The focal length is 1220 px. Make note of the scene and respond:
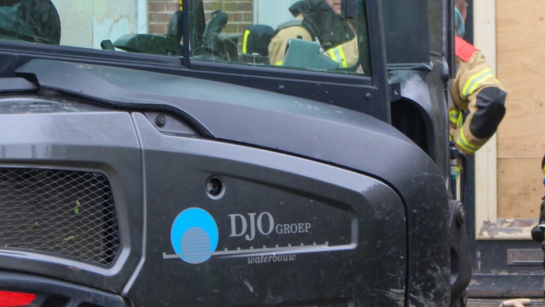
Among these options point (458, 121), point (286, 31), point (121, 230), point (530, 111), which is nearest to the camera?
point (121, 230)

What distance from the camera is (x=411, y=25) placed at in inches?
183

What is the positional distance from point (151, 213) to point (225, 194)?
0.24 m

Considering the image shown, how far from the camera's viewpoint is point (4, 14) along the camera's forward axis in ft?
11.7

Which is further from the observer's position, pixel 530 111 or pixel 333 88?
pixel 530 111

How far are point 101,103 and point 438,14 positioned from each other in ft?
5.84

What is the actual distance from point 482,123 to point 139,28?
2.89m

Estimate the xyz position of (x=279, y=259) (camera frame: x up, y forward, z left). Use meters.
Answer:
(-0.31, 3.53, -0.02)

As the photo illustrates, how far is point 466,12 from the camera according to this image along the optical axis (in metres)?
10.8

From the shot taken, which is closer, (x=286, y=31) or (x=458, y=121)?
(x=286, y=31)

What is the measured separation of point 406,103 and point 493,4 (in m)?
6.50

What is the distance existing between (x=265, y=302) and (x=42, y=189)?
701mm

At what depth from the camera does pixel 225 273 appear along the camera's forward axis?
3438mm

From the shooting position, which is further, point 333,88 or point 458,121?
point 458,121

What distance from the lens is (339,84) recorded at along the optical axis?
4.02m

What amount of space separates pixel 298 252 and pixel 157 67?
2.32 ft

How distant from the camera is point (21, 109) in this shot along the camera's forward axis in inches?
132

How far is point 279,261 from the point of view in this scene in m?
3.53

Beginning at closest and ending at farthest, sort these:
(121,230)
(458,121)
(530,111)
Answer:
(121,230) → (458,121) → (530,111)

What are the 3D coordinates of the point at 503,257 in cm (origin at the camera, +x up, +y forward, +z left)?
(-92, 1063, -205)

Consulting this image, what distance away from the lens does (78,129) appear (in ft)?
10.9

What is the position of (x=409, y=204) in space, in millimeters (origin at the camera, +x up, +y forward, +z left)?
(-161, 3801, -429)

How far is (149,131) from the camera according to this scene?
3.40 meters
